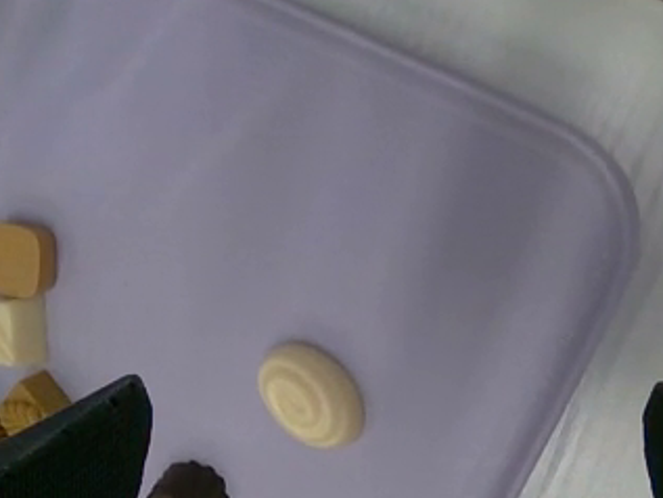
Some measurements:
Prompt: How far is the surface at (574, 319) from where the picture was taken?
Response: approximately 23.1cm

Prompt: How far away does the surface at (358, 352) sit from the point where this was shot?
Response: approximately 26.0cm

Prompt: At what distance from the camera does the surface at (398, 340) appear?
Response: approximately 25.4cm

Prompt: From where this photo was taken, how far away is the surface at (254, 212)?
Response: approximately 27.2cm

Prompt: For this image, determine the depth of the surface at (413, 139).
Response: approximately 24.8cm

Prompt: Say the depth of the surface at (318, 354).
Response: approximately 26.3cm

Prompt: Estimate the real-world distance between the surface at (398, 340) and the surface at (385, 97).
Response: approximately 7.4cm

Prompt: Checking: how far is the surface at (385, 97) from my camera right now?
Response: approximately 25.0cm

